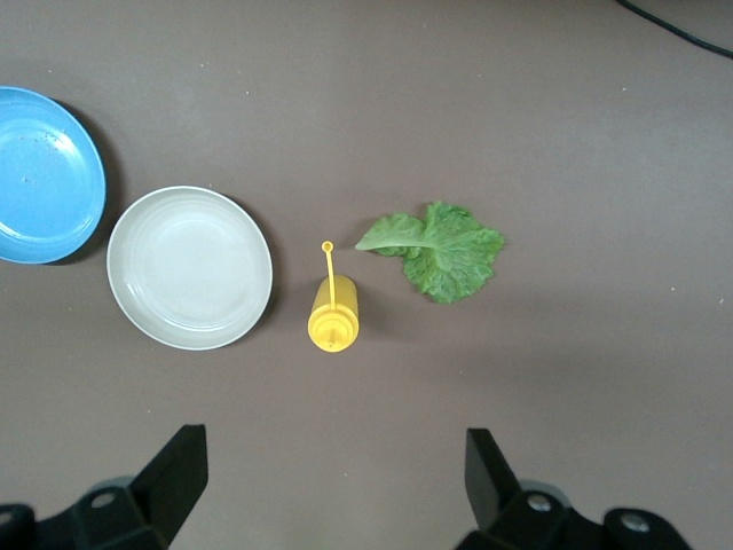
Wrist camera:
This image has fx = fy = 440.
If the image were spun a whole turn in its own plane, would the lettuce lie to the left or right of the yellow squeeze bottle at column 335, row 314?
Right.
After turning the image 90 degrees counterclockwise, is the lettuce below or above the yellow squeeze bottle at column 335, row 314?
Above.
